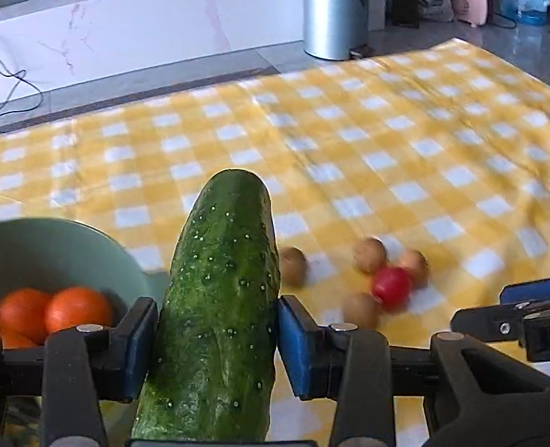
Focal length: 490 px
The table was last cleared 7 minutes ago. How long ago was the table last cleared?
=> 7 minutes ago
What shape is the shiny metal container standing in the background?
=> Cylindrical
distance from camera to the tomato seen at [392, 284], in cm? Write numbers in words.
=> Thirty-four centimetres
Need depth of the long green cucumber seen at [221, 309] from the camera. Measure in cm. Write numbers in words.
=> Thirteen centimetres
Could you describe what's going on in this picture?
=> A gripper with dark blue fingers is around a large green cucumber above a table covered in a yellow and white checked cloth. A grey-green bowl with round orange-red produce sits on the left, and a few small brown round items and a red one lie on the cloth. A silver metal container and a pale wall are visible in the background.
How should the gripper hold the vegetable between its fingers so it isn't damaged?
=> Firmly but gently, without squeezing hard
What's the distance to the metal bin seen at [335, 4] from the camera position, in cm? Write numbers in words.
=> One hundred sixty-one centimetres
Can you tell how far the spot seen at [86, 27] is from the camera, in cm? Write numbers in words.
=> One hundred fifty-three centimetres
